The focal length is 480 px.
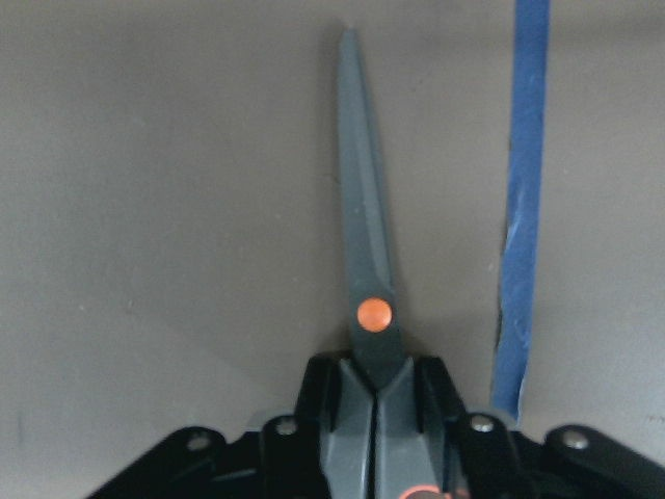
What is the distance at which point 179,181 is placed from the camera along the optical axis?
137mm

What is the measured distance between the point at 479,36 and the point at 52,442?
175mm

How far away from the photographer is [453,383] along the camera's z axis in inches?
5.91

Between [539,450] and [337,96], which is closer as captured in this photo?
[539,450]

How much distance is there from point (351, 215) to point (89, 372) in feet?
0.302

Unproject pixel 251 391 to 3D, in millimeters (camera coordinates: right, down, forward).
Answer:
(-26, 44, 148)

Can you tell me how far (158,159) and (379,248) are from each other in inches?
2.68

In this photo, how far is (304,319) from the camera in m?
0.145

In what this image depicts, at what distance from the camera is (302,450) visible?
10.3cm

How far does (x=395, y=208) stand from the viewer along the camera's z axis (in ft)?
0.461

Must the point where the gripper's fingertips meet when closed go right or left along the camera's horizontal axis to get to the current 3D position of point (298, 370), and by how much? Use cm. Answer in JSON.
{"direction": "left", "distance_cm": 2.4}

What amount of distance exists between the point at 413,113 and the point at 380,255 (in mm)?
41

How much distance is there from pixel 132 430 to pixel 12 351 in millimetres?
43

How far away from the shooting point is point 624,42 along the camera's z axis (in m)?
0.136

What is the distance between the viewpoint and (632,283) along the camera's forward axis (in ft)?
0.483

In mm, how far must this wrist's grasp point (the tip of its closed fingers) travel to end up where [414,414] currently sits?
25

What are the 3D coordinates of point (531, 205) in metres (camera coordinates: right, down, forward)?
(0.057, -0.013, 0.142)

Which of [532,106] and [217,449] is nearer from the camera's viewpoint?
[217,449]

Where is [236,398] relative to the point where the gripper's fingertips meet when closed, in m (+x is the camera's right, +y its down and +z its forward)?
(-0.043, -0.012, -0.012)

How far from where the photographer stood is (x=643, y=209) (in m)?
0.144

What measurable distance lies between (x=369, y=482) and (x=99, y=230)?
0.355 feet

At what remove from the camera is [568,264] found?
0.145 meters

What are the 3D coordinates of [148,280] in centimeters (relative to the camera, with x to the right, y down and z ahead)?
(-5.6, 0.9, 14.2)

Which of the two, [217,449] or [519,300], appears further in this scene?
[519,300]
